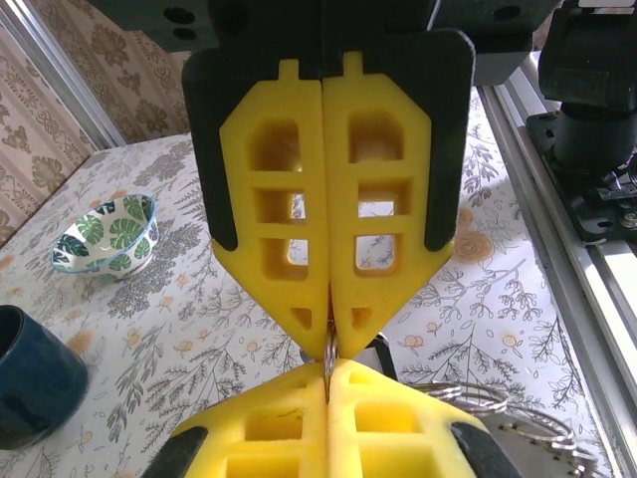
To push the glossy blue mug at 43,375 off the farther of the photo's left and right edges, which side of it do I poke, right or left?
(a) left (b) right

a

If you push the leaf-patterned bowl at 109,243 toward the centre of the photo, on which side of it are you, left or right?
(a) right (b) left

b

